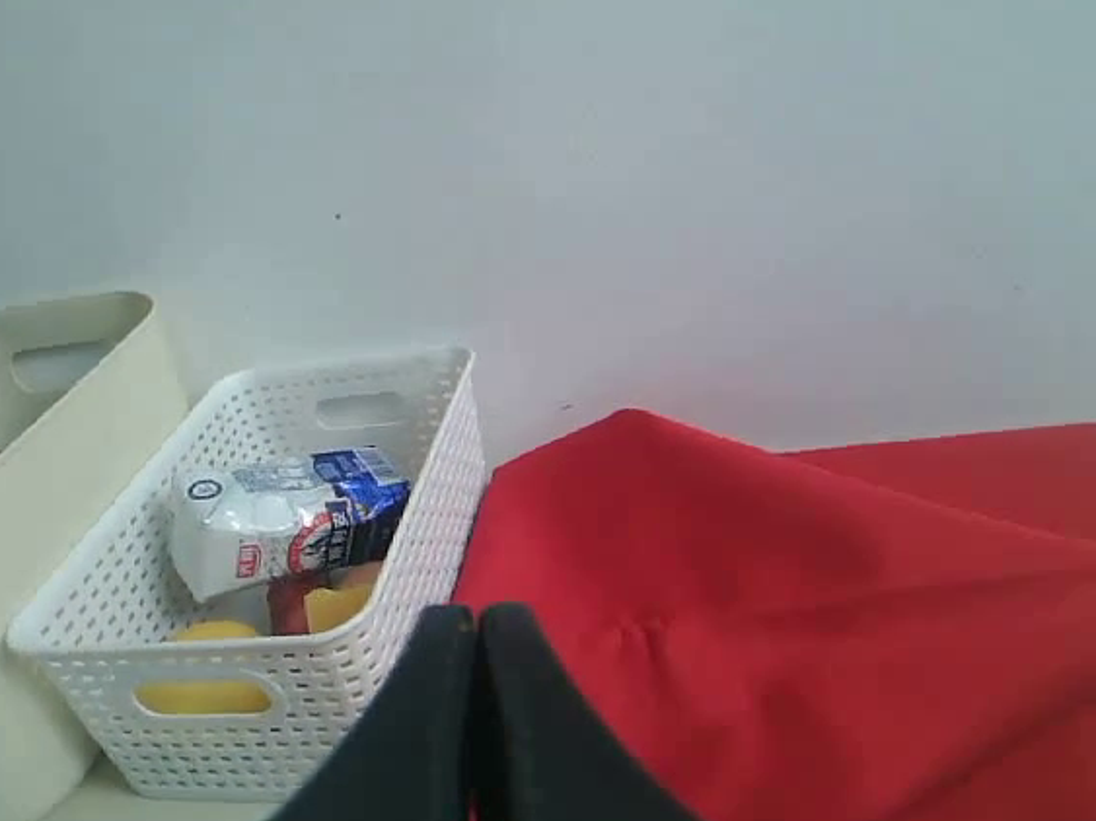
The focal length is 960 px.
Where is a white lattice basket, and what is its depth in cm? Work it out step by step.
Pixel: (98, 625)
Edges: (111, 758), (455, 351)
Apparent size = sqrt((455 - 111)**2 + (758 - 351)**2) = 533 px
True size ~ 24.1 cm
Distance from the camera = focal length * true size / apparent size = 960 * 24.1 / 533 = 43.4 cm
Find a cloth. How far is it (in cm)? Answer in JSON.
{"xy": [838, 641], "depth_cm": 33.5}
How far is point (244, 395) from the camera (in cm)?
52.8
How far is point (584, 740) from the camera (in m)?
0.084
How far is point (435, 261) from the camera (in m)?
0.475
